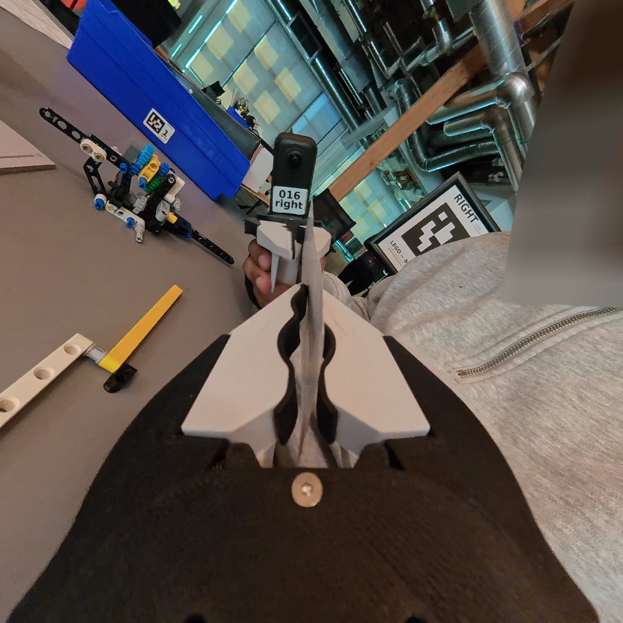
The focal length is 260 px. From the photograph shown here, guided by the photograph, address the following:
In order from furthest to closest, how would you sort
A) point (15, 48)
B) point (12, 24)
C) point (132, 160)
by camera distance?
point (12, 24) > point (15, 48) > point (132, 160)

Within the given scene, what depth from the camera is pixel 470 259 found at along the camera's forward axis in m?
0.33

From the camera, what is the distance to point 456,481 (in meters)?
0.06

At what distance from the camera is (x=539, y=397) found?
0.19m

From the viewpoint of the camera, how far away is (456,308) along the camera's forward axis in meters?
0.29

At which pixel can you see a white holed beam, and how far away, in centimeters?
(37, 372), 10.6 centimeters

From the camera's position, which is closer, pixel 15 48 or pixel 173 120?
pixel 15 48

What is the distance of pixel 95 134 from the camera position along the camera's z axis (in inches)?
11.82

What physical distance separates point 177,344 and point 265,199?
0.51 metres

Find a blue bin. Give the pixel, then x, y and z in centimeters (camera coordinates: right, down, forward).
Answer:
(158, 101), at (-24.4, -33.5, 41.7)

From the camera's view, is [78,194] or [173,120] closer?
[78,194]

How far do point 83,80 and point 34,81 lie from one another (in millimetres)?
165

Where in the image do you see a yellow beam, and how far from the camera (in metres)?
(141, 332), 0.160 metres

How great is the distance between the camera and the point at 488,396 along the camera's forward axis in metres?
0.21

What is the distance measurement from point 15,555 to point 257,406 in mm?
88

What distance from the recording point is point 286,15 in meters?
4.69

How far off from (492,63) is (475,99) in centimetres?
23.0

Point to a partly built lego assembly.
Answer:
(141, 192)

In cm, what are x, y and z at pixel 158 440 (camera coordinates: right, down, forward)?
(-3.6, 3.1, 6.2)

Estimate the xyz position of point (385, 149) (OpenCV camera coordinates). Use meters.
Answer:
(0.751, -1.645, 2.647)

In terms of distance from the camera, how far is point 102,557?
0.04 meters
